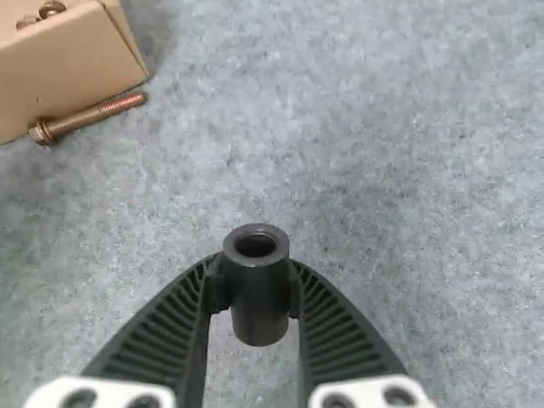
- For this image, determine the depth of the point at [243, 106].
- 0.261 m
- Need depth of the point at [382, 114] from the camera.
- 0.252 m
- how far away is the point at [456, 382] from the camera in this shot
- 0.200 m
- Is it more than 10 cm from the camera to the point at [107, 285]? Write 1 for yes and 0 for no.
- 1
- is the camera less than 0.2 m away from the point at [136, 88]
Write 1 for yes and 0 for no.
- 0
